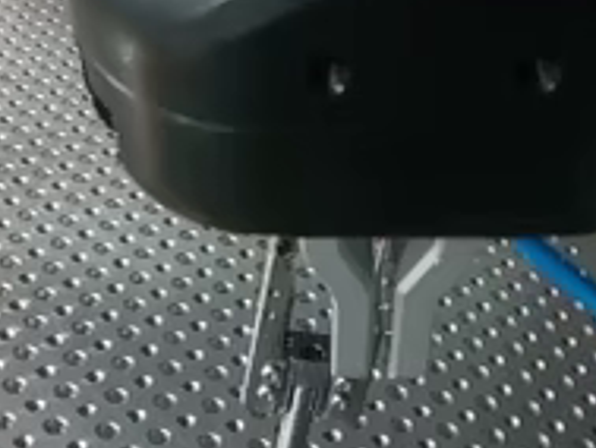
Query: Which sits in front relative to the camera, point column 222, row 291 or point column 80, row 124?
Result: Point column 222, row 291
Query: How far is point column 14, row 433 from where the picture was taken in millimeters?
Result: Approx. 364 millimeters
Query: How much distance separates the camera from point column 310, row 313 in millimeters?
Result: Approx. 450 millimeters
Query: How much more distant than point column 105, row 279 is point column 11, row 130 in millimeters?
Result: Approx. 97 millimeters
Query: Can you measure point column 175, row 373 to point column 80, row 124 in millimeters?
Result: Approx. 213 millimeters
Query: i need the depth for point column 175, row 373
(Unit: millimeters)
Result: Approx. 408 millimeters
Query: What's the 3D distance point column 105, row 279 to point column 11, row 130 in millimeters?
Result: Approx. 143 millimeters
